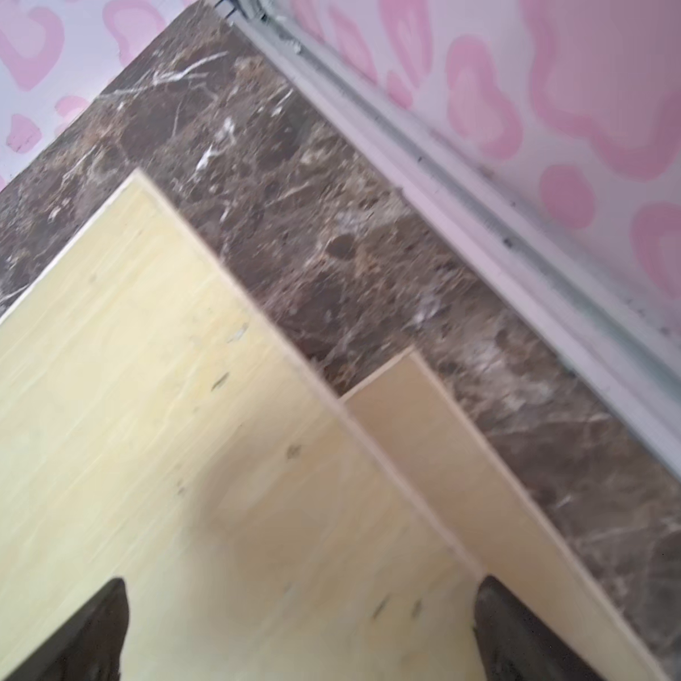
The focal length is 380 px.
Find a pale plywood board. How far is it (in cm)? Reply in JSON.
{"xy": [401, 405], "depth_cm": 15.9}
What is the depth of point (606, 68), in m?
0.139
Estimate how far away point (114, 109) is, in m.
0.351
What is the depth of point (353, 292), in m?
0.195
